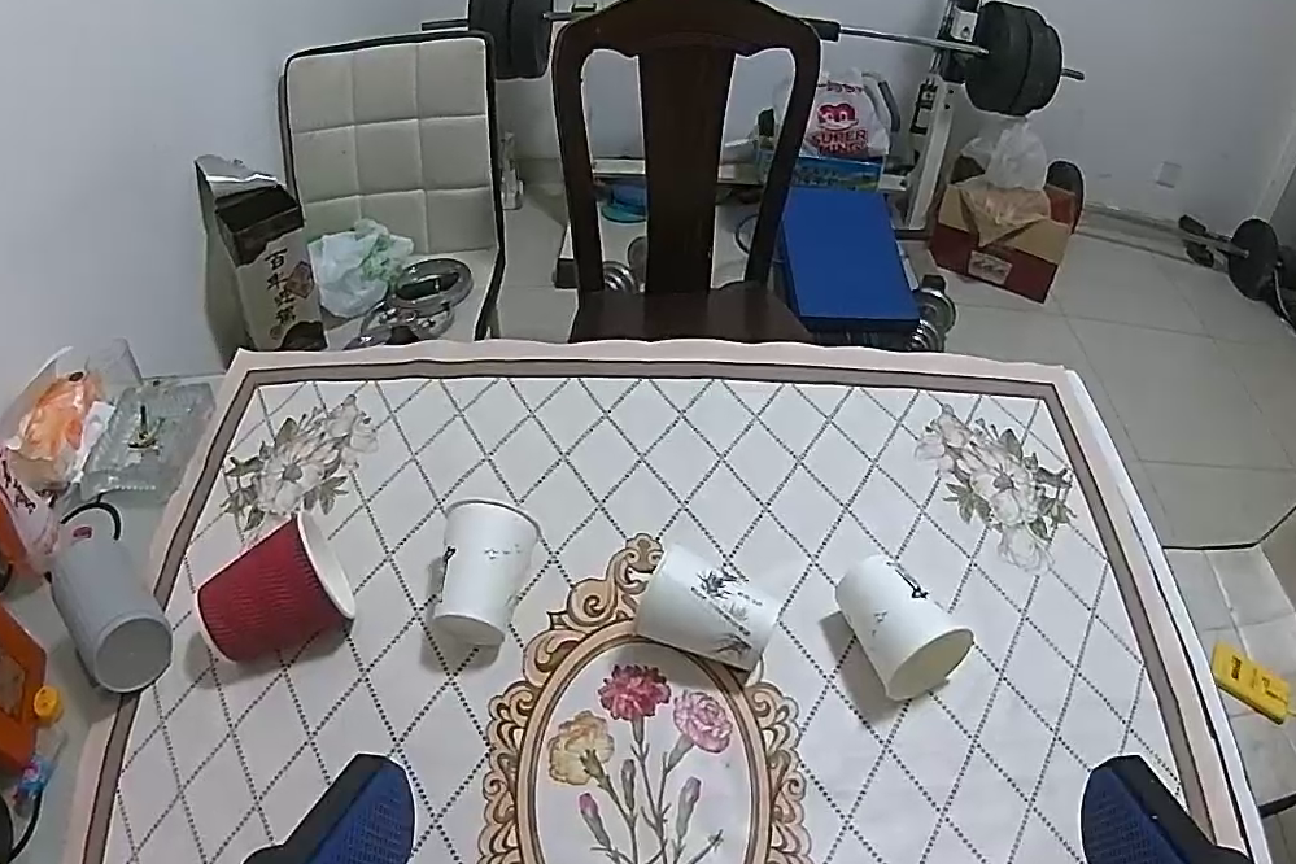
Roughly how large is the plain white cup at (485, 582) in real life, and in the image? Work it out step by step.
True span ≈ 10.2 cm
Opposite edges: (475, 644), (498, 503)
Span in pixels = sqrt((498 - 475)^2 + (644 - 503)^2) = 143 px
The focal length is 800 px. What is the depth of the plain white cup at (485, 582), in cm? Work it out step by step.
Depth = focal length * true span / span in pixels = 800 * 10.2 / 143 = 57.1 cm
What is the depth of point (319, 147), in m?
1.205
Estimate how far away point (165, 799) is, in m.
0.448
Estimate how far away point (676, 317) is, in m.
1.364
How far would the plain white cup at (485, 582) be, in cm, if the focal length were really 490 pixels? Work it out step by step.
Depth = focal length * true span / span in pixels = 490 * 10.2 / 143 = 35.0 cm
